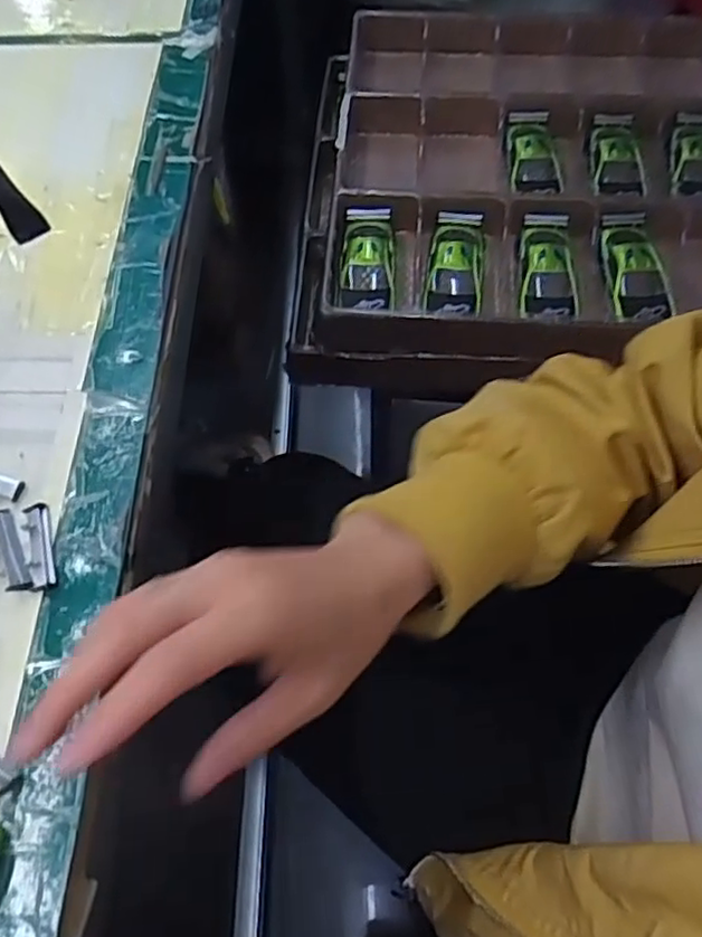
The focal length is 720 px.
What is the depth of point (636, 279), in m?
0.63
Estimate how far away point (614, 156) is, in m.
0.70
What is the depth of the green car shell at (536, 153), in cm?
71.7
